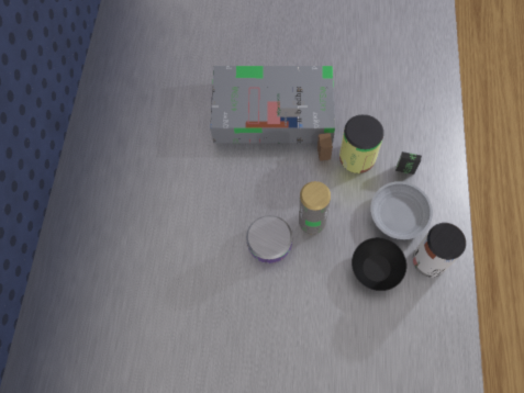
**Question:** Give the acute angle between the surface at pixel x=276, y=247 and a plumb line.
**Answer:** Around 89°.

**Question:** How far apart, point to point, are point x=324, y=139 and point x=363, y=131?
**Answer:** Around 87 mm.

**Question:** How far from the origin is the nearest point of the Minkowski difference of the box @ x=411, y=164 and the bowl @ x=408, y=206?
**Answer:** Around 35 mm.

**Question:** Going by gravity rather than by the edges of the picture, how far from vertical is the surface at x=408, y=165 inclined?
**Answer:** Around 0°.

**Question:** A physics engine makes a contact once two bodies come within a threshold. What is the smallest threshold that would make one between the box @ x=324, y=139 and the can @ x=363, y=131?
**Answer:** Around 18 mm.

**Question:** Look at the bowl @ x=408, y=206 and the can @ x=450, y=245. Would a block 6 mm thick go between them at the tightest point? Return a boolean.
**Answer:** True

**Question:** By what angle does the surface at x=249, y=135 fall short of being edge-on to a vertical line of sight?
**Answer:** Around 0°.

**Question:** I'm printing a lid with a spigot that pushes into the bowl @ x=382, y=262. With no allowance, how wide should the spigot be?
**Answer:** Around 98 mm.

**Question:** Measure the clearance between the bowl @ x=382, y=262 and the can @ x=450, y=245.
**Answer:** Around 19 mm.

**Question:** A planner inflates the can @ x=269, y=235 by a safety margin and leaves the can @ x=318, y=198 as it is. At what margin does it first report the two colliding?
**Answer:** Around 22 mm.

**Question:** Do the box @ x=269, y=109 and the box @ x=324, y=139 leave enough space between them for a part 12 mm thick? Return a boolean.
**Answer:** False

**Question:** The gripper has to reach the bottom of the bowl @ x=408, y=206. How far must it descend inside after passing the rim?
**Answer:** Around 23 mm.

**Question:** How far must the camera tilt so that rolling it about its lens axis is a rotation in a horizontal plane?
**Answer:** Around 23°.

